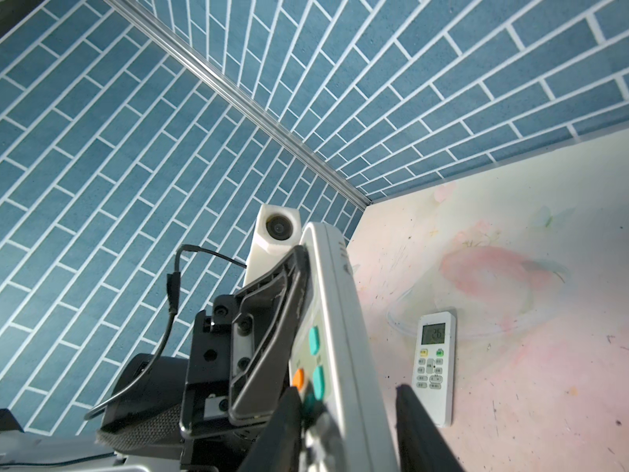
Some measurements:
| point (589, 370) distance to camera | 203 mm |
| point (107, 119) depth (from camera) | 667 mm |
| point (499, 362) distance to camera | 270 mm |
